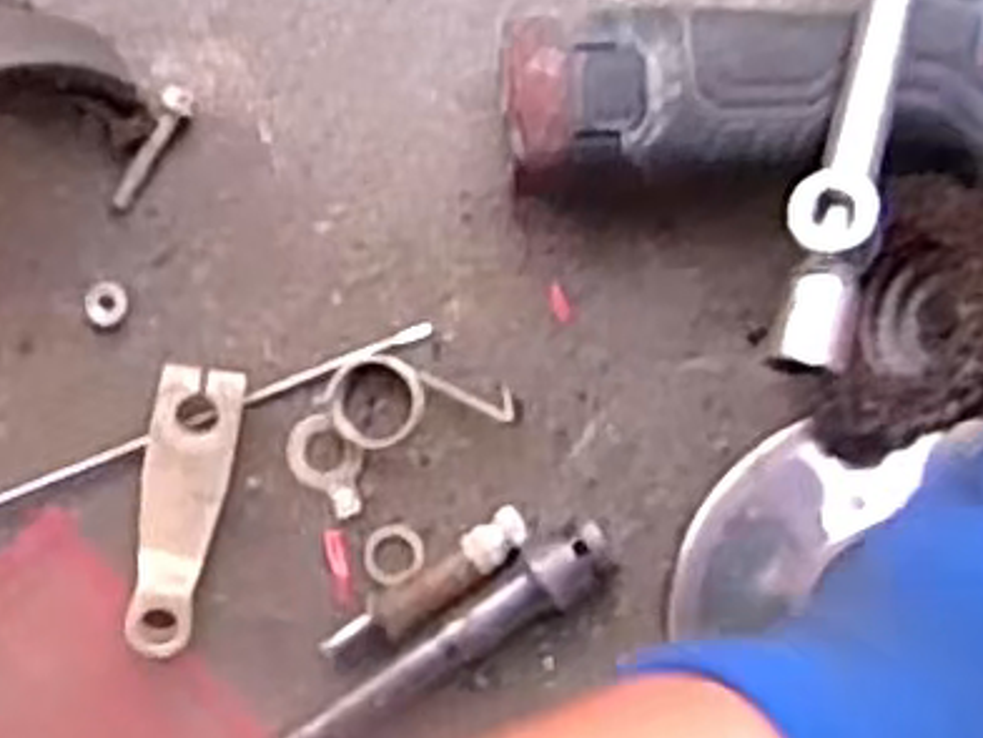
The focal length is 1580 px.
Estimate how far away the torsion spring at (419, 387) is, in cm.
48.3
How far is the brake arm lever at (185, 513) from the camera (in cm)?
47.8
